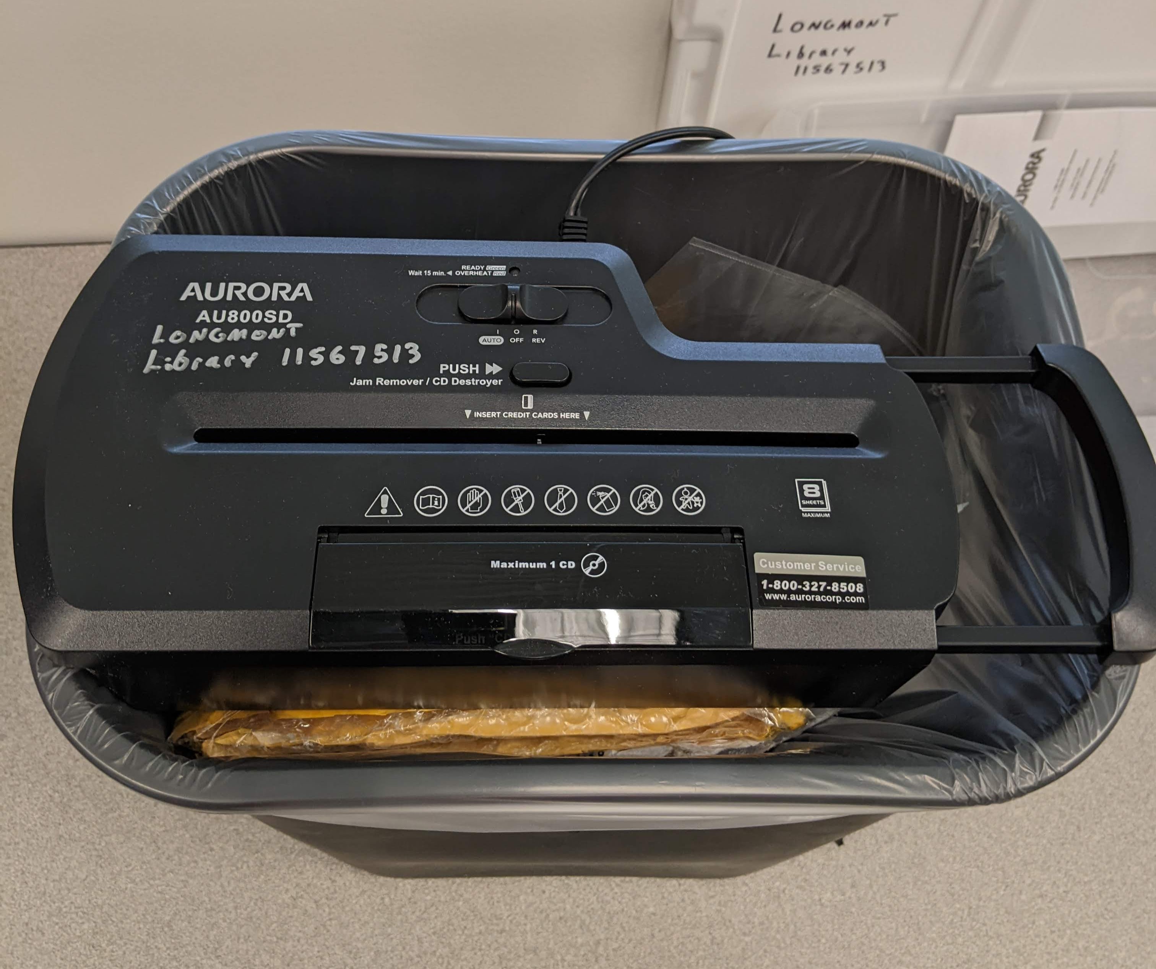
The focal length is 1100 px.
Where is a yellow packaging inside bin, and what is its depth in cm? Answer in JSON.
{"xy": [488, 730], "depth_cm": 37.1}
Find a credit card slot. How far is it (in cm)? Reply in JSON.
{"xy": [540, 436], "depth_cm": 36.2}
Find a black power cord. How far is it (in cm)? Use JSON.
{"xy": [575, 215], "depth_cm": 44.7}
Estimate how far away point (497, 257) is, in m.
0.391
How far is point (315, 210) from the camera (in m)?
0.471
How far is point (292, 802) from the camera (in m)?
0.328
